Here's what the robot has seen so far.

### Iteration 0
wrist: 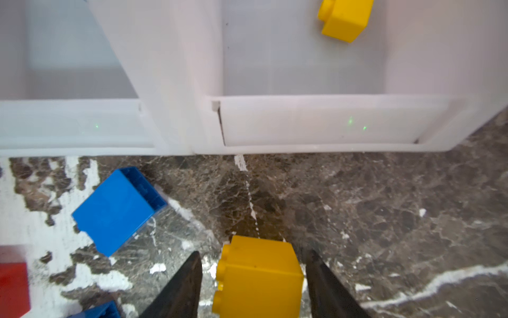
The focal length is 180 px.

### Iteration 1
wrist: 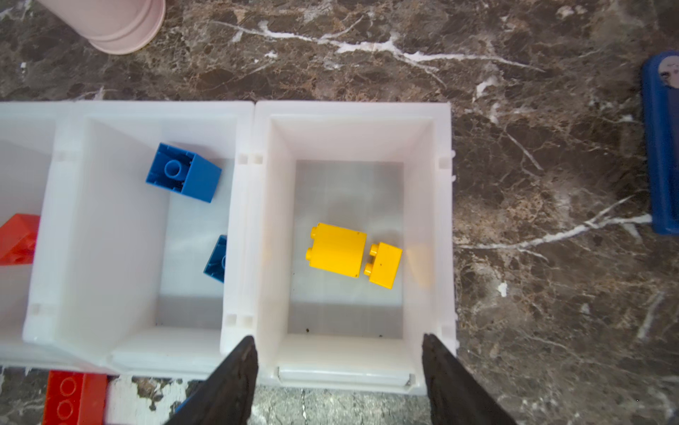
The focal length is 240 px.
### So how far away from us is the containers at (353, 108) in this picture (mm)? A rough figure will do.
around 145 mm

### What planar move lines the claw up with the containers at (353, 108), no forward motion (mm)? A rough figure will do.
right 11 mm, up 75 mm

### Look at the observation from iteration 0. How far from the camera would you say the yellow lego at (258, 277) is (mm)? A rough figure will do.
around 86 mm

